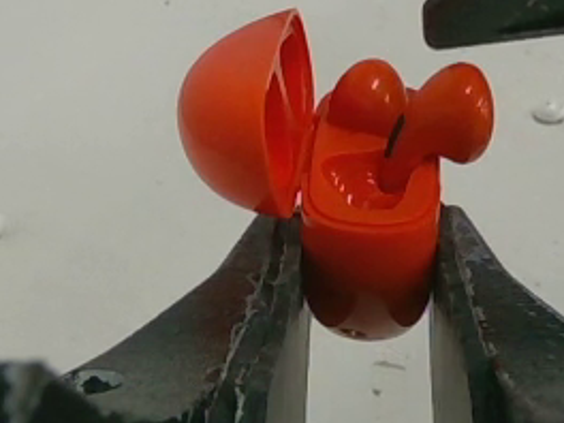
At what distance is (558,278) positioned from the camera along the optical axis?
0.452m

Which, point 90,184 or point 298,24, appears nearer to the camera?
point 298,24

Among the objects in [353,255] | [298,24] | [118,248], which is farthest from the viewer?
[118,248]

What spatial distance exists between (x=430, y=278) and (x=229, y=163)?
0.034 metres

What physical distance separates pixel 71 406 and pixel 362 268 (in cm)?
7.9

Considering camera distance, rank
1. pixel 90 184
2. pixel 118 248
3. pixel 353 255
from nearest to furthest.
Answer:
1. pixel 353 255
2. pixel 118 248
3. pixel 90 184

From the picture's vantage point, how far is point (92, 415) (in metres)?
0.044

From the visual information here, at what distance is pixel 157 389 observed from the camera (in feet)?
0.243

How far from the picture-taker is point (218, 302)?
0.101 metres

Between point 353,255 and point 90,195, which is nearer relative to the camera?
point 353,255

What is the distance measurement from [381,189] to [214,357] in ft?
0.157

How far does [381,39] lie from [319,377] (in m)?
0.293

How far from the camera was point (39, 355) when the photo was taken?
0.412 m

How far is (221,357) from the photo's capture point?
0.085 m

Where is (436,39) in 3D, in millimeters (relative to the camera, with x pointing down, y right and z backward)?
(-30, 27, -141)

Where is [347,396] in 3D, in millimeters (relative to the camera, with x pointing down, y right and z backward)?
(85, 31, -399)

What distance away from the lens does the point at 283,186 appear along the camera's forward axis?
12.1 cm

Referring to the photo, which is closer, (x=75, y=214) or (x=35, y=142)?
(x=75, y=214)

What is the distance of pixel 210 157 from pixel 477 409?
0.065 metres

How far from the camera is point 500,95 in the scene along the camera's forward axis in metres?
0.566

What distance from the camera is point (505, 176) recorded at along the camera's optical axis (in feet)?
1.667

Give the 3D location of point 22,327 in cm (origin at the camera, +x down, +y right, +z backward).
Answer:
(5.4, -12.3, -42.2)

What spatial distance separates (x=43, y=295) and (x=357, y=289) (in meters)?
0.341
